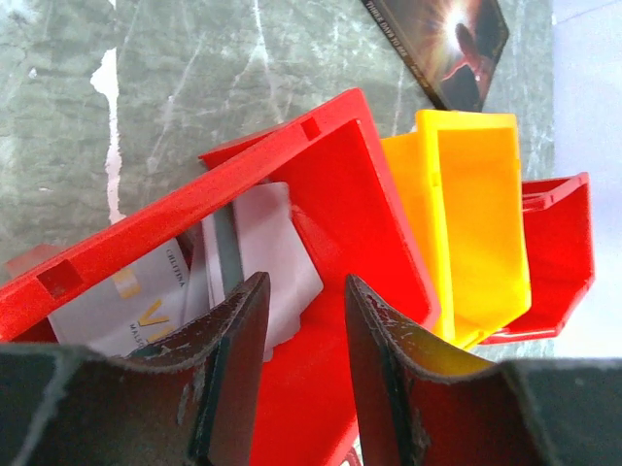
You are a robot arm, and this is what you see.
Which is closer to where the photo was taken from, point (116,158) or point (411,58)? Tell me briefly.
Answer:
Point (116,158) is nearer.
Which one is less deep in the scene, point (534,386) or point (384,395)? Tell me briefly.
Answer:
Point (534,386), by the look of it.
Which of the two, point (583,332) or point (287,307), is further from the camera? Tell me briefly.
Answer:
My answer is point (583,332).
